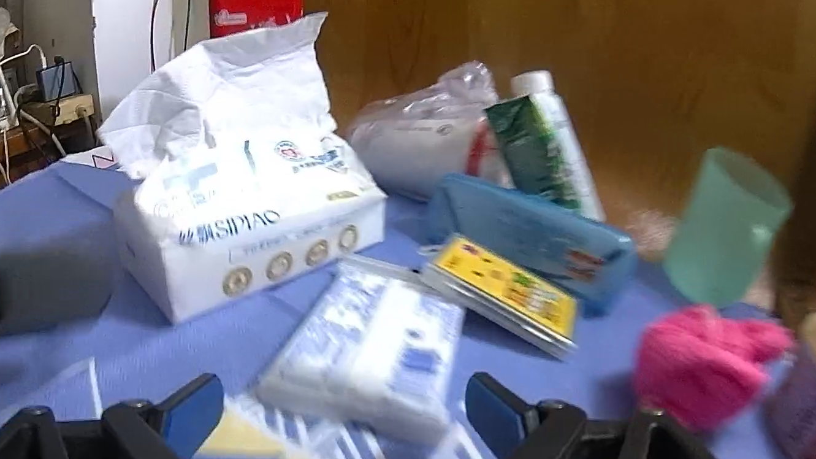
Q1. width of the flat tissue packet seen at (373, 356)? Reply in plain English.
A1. Maybe 7.1 cm.

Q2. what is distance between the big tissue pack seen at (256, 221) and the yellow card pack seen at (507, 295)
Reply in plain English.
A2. Estimated: 13.4 cm.

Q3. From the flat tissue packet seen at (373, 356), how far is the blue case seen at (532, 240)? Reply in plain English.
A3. It comes to 13.9 cm.

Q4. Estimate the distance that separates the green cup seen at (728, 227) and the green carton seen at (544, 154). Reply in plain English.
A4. ~14.3 cm

